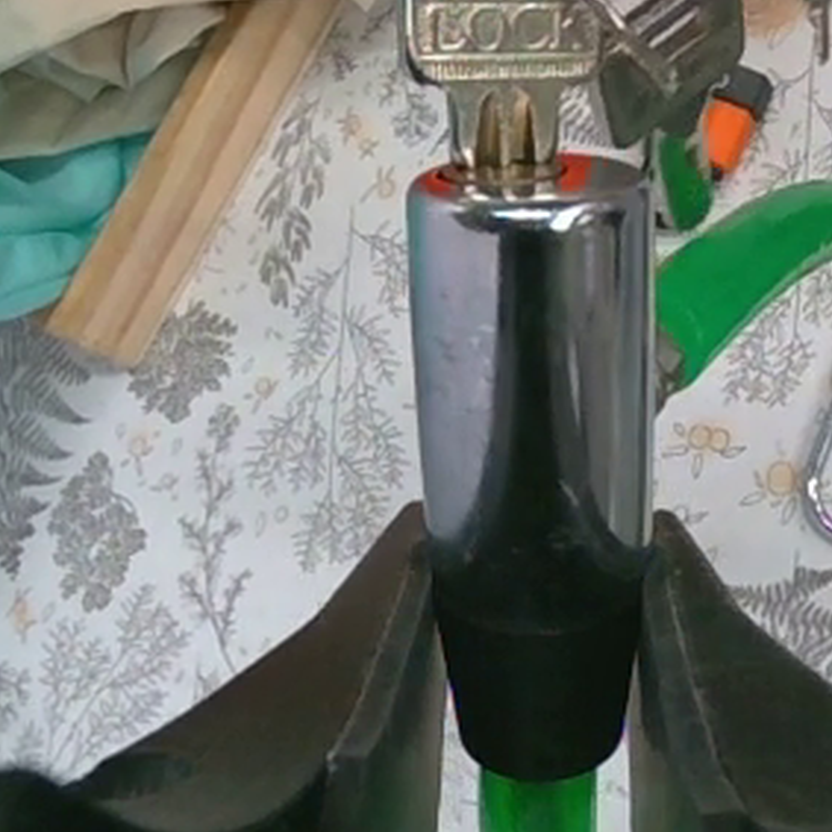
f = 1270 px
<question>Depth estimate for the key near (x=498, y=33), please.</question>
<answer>4.2 in.</answer>
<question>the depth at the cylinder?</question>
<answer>4.1 in.</answer>
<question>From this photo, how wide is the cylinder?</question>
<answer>0.8 in.</answer>
